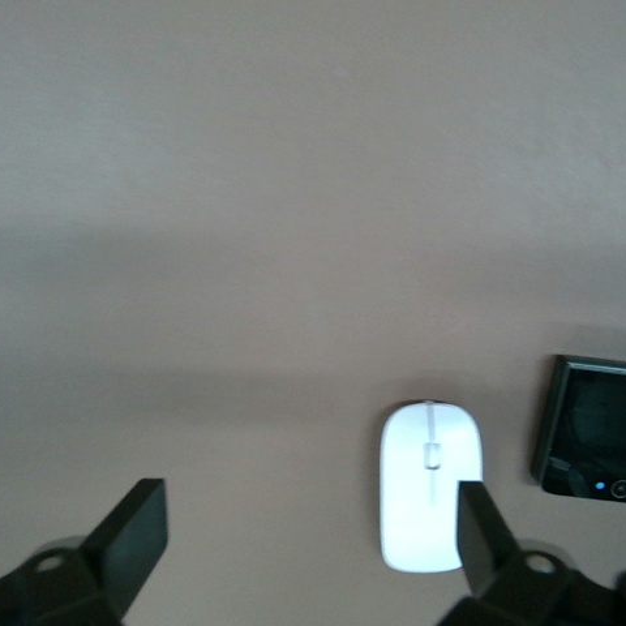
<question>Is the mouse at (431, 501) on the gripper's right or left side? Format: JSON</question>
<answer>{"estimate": "right"}</answer>
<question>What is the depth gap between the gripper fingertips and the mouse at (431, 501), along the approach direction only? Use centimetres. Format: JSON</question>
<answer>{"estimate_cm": 11.9}</answer>
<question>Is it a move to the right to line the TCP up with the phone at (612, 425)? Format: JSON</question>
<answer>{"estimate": true}</answer>
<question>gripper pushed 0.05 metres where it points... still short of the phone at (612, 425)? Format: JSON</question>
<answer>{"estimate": true}</answer>
